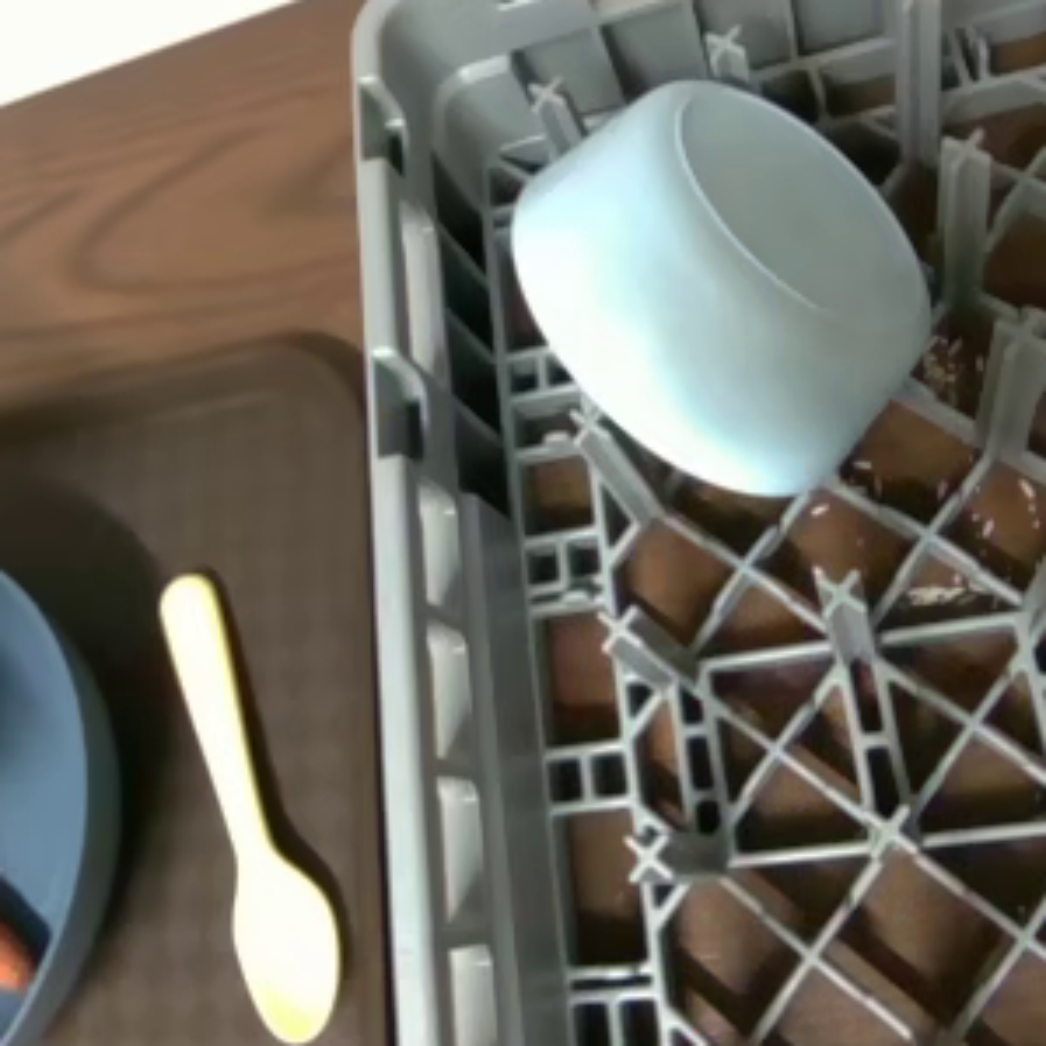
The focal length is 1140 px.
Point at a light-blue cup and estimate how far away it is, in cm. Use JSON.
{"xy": [722, 281], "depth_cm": 28.2}
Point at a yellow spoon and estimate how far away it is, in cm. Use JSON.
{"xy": [281, 918], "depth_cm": 35.6}
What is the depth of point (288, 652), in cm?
39.6
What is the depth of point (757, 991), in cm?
31.2
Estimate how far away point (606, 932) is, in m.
0.33
